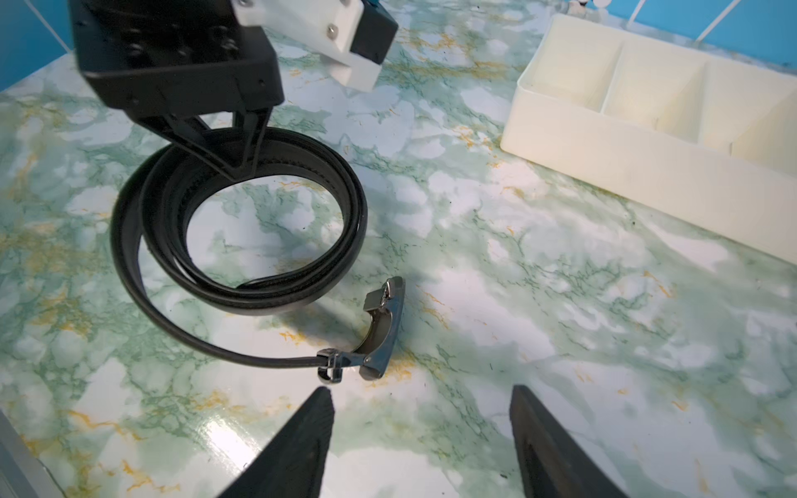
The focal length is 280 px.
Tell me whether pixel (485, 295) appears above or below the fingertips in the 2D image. above
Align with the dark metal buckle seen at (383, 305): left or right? left
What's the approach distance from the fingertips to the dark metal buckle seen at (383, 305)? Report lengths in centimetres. 9.9
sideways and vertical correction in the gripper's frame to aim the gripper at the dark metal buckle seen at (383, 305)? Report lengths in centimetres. left by 2.3, down by 3.9
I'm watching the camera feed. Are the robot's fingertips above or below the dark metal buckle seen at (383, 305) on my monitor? below
